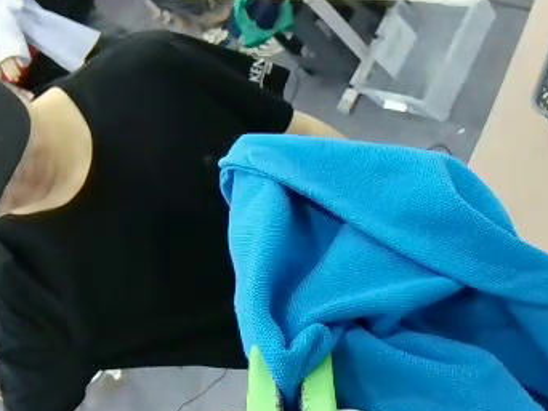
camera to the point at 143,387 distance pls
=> It's roughly 251.1 centimetres from the lens.
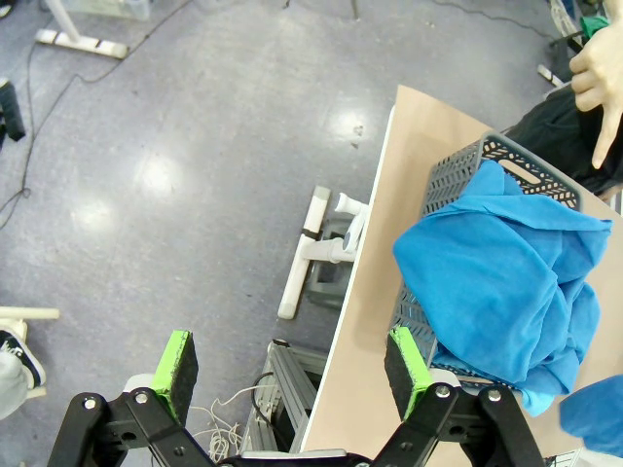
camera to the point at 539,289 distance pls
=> It's roughly 27.8 centimetres from the lens.
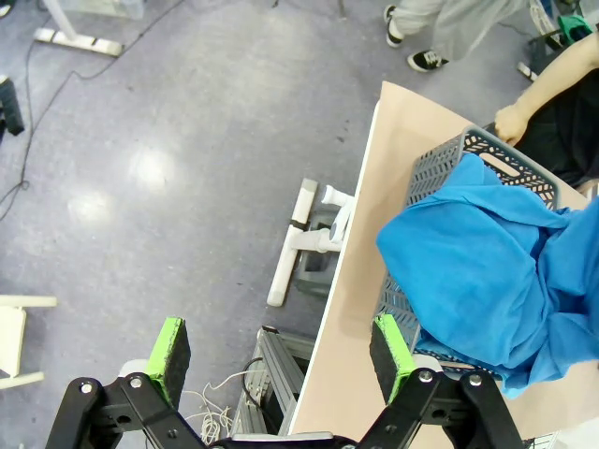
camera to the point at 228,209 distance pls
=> It's roughly 126.9 centimetres from the lens.
